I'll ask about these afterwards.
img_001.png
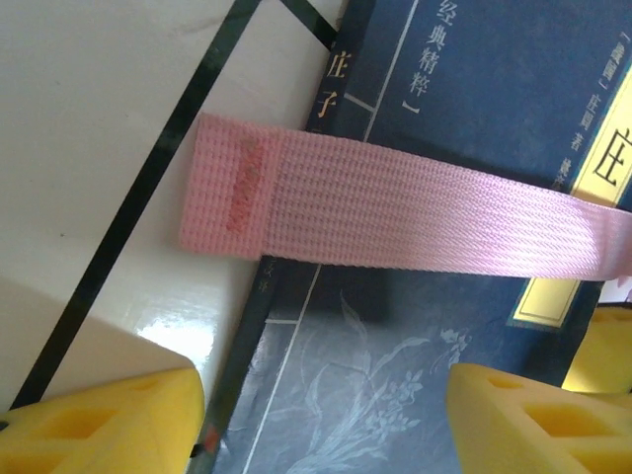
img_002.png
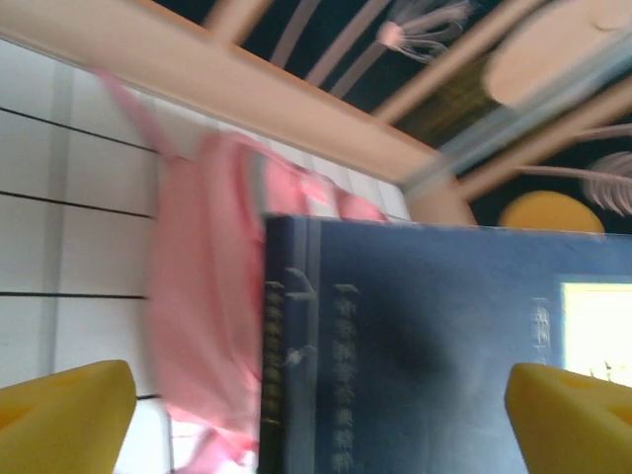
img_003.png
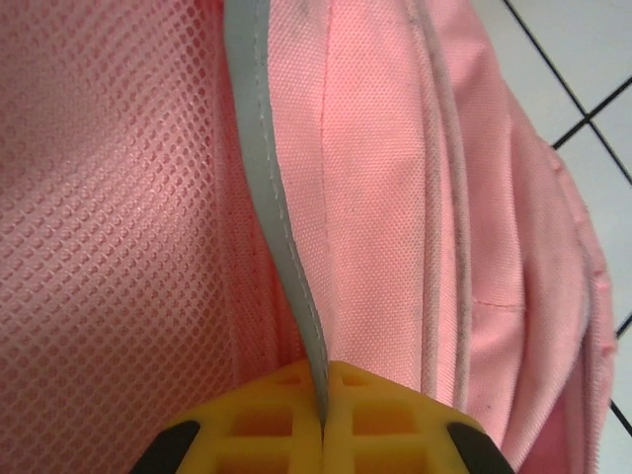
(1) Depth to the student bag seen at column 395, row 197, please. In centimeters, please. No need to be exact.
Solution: 11 cm.
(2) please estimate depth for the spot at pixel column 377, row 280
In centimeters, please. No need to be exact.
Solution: 10 cm.
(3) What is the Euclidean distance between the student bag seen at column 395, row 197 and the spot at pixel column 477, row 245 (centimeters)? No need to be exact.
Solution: 5 cm.
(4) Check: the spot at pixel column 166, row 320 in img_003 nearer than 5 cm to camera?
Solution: No.
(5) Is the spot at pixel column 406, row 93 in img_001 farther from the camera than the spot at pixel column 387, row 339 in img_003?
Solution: No.
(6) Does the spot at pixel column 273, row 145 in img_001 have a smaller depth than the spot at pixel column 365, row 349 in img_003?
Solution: Yes.
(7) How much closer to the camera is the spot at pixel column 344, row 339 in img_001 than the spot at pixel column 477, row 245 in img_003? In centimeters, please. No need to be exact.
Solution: 4 cm.
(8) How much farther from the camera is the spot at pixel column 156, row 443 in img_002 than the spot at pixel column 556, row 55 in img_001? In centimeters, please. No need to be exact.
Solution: 26 cm.
